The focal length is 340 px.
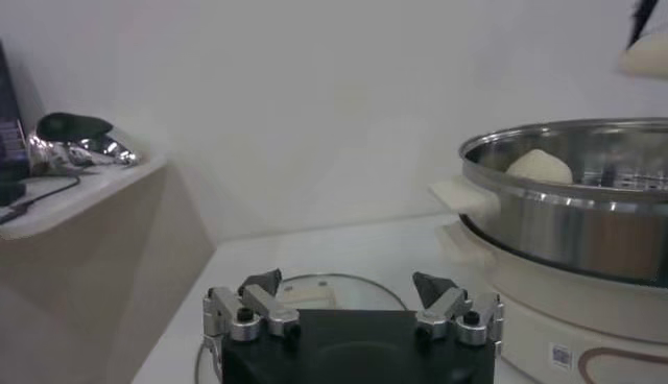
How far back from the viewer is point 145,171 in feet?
2.018

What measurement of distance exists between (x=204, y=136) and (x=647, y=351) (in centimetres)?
69.3

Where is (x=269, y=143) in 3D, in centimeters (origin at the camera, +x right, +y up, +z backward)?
(-13.1, 9.9, -68.5)

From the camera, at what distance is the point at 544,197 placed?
0.886 feet

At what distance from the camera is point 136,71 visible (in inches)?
24.98

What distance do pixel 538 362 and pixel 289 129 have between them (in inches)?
21.03

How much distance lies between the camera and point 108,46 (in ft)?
2.033

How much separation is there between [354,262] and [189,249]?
396 mm

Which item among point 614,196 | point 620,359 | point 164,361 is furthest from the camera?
point 164,361

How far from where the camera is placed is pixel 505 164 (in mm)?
453

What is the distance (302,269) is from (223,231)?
9.65 inches

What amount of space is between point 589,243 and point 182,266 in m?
0.762

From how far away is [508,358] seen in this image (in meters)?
0.361

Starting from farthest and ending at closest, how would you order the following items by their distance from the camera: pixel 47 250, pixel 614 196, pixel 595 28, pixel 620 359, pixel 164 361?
pixel 47 250, pixel 595 28, pixel 164 361, pixel 620 359, pixel 614 196

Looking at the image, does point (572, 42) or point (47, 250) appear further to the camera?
point (47, 250)

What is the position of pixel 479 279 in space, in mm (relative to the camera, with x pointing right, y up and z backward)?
(159, -95, -379)

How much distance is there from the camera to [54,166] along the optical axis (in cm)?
61.2

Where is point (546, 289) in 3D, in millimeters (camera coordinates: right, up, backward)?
(184, -84, -298)

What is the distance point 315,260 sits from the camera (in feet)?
2.047

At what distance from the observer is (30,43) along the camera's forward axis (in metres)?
0.617

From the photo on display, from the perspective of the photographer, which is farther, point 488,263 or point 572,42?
point 572,42

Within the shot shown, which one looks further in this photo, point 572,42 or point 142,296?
point 142,296

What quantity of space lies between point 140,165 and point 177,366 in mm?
370
